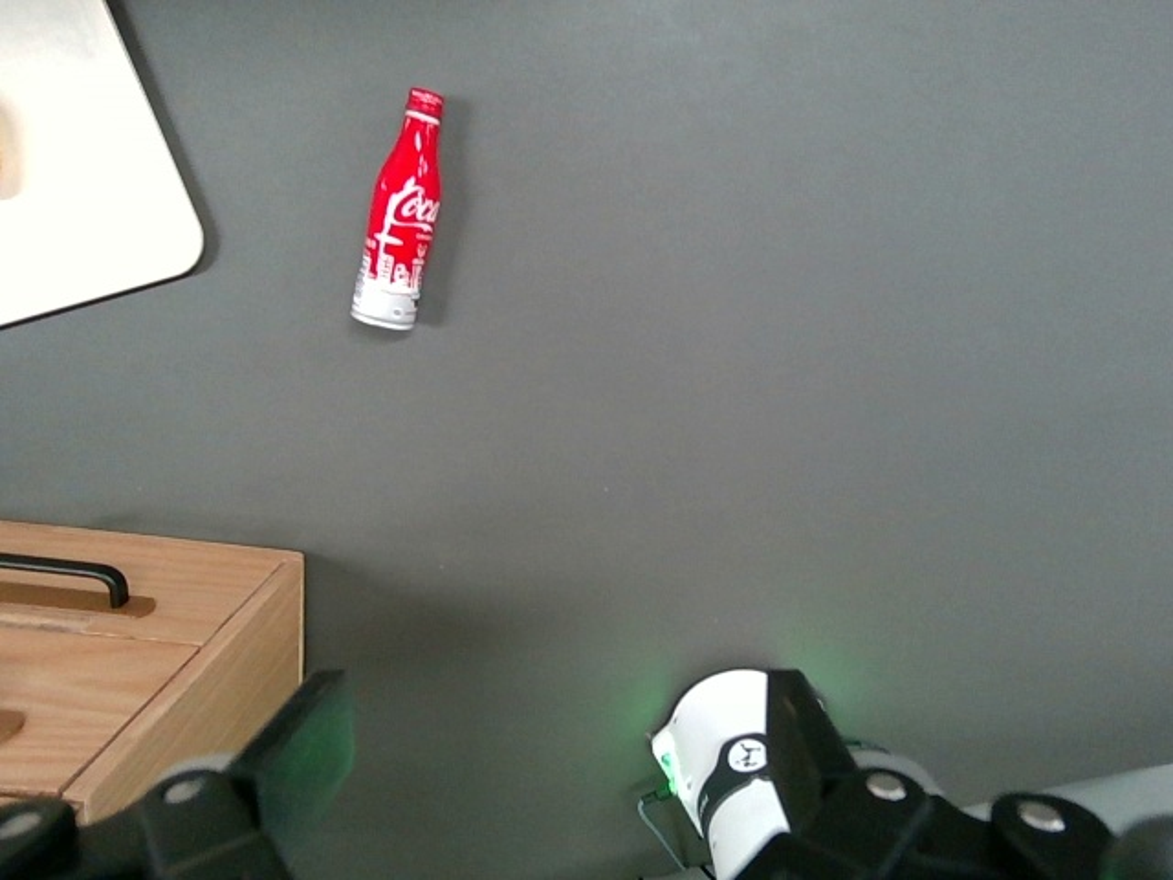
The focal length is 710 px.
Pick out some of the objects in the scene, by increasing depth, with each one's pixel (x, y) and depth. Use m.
wooden drawer cabinet: [98, 701], 0.430 m
red coca-cola bottle: [407, 189], 0.554 m
white board: [96, 204], 0.591 m

